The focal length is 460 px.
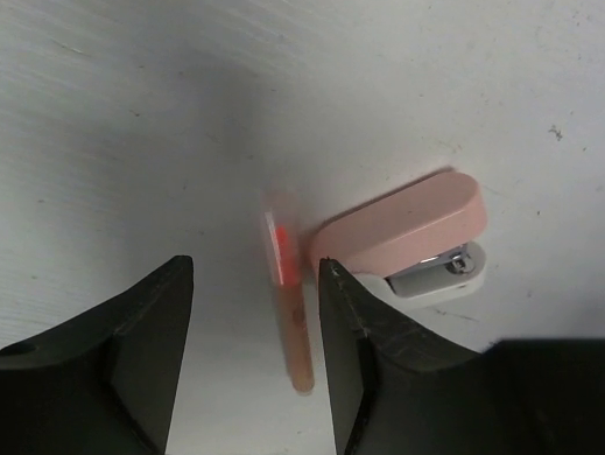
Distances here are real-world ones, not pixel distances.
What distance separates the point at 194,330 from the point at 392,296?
0.286 feet

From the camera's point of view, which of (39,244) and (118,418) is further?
(39,244)

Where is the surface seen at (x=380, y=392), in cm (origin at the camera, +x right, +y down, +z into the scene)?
(1.1, 2.3, 6.5)

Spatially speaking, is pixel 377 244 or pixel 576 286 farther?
pixel 576 286

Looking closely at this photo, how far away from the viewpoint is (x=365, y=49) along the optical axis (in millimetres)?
135

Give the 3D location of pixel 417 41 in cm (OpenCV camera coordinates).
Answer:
(3.4, -5.5, 13.6)

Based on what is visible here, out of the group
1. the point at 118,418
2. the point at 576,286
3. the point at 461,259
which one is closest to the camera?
the point at 118,418

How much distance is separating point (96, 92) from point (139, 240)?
0.185 feet

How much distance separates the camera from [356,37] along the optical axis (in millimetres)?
132

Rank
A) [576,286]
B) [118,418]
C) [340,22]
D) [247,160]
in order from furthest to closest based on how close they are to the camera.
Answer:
[576,286] → [247,160] → [340,22] → [118,418]

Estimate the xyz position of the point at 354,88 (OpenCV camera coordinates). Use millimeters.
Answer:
(16, -43, 142)

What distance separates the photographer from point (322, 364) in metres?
0.230

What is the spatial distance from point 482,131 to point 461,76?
2.4 cm

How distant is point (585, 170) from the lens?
18.1 cm

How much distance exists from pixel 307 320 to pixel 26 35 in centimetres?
14.9

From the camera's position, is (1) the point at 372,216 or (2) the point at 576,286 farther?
(2) the point at 576,286

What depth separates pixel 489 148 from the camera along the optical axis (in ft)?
0.543

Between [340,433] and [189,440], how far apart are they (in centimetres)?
18.7

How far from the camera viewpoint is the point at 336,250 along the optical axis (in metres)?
0.159

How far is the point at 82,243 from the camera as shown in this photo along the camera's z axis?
15.8 cm

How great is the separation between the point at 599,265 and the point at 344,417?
179mm

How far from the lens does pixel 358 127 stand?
5.92 inches

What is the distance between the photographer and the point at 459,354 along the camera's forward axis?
0.075 meters
